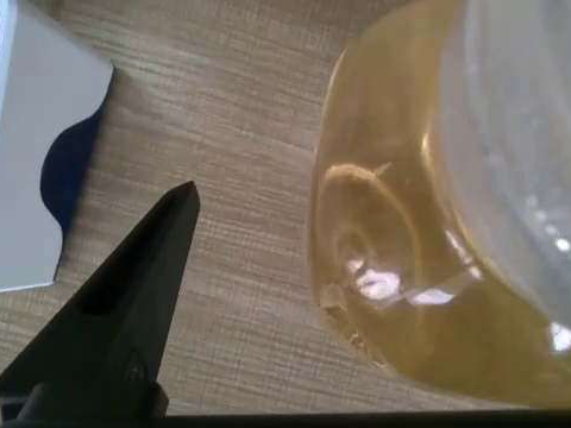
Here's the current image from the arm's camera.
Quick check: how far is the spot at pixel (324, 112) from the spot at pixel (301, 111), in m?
About 0.011 m.
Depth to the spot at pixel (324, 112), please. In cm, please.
Estimated at 18.6 cm.
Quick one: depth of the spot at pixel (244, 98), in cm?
Somewhere near 18.8 cm.
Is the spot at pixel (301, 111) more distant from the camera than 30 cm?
nope
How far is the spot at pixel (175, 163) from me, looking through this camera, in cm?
Depth: 18.9 cm.
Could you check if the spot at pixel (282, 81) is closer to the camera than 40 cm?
yep
